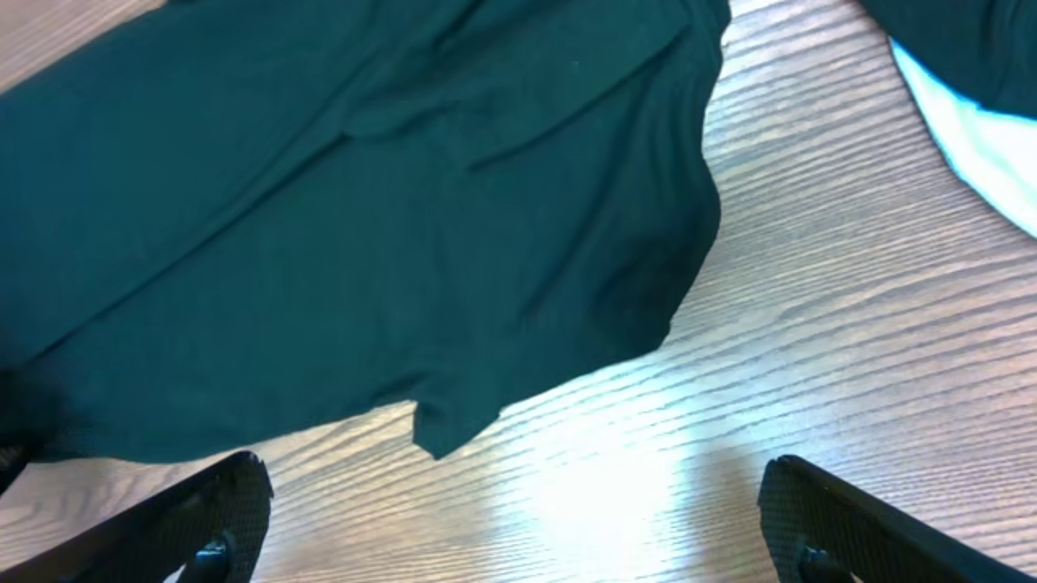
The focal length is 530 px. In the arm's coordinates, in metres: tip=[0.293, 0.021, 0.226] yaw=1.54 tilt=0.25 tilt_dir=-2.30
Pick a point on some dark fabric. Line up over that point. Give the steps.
Dark fabric: pixel (969, 38)
Going straight down, the gripper lands at: (591, 247)
Offset right in the picture ≈ 0.170 m
Offset up in the picture ≈ 0.109 m
Picture right, in the arm's axes = (cos(yaw), sin(yaw)) = (cos(1.54), sin(1.54)) = (0.031, 1.000)
Picture up, in the arm's axes = (-sin(yaw), cos(yaw)) = (-1.000, 0.031)
Move = offset right × picture right + offset up × picture up = 0.170 × (0.031, 1.000) + 0.109 × (-1.000, 0.031) = (-0.104, 0.173) m
New position = tip + move = (0.293, 0.021) + (-0.104, 0.173) = (0.189, 0.194) m
Length of the move = √((-0.104)² + 0.173²) = 0.202 m
Already lined up (within 0.02 m)? 0.202 ≥ 0.02, so no
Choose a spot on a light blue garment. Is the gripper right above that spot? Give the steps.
Light blue garment: pixel (984, 138)
Going straight down, the gripper lands at: (591, 247)
Offset right in the picture ≈ 0.187 m
Offset up in the picture ≈ 0.064 m
Picture right, in the arm's axes = (cos(yaw), sin(yaw)) = (cos(1.54), sin(1.54)) = (0.031, 1.000)
Picture up, in the arm's axes = (-sin(yaw), cos(yaw)) = (-1.000, 0.031)
Move = offset right × picture right + offset up × picture up = 0.187 × (0.031, 1.000) + 0.064 × (-1.000, 0.031) = (-0.058, 0.189) m
New position = tip + move = (0.293, 0.021) + (-0.058, 0.189) = (0.235, 0.210) m
Length of the move = √((-0.058)² + 0.189²) = 0.198 m
Lined up (within 0.02 m)? 0.198 ≥ 0.02, so no
